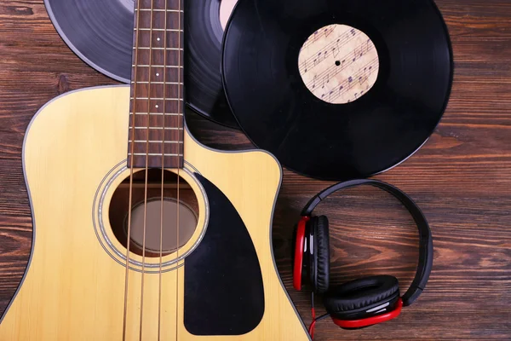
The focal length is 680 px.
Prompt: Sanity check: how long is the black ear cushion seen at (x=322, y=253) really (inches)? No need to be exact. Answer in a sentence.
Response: It measures roughly 4 inches.

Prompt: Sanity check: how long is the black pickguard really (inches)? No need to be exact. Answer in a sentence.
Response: It measures roughly 7 inches.

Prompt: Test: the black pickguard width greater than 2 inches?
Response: yes

